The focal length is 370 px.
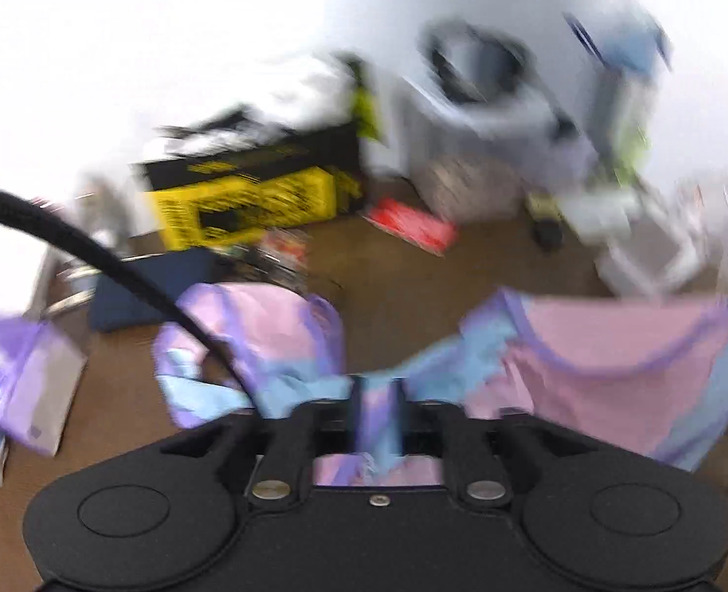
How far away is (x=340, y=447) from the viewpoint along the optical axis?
9.7 cm

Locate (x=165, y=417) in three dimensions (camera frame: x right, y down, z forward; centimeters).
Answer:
(-13.8, 8.3, 21.9)

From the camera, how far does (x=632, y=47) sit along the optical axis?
26.1 cm

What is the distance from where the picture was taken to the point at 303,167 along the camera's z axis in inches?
11.26

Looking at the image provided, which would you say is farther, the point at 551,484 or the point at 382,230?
the point at 382,230

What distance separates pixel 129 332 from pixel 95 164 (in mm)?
180

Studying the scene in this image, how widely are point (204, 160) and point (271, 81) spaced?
0.080 meters

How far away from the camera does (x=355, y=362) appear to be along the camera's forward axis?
9.46 inches

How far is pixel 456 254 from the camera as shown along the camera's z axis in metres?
0.292

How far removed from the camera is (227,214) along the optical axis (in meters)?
0.296

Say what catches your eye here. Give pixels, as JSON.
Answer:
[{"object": "garment", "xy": [616, 345]}]

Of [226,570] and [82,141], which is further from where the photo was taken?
[82,141]

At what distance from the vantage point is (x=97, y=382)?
23.4cm

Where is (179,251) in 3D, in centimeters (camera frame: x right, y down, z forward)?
(-15.4, -3.7, 28.0)

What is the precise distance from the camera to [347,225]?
12.50 inches

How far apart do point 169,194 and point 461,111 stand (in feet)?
0.837

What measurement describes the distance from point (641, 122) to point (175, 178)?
553mm

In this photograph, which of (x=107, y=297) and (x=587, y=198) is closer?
(x=107, y=297)
